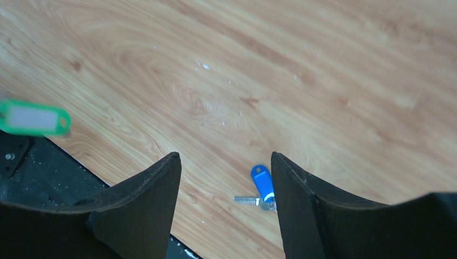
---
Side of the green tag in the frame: left.
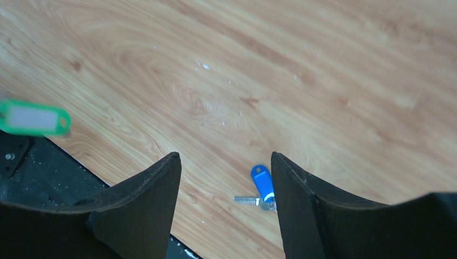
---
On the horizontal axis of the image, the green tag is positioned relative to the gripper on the left.
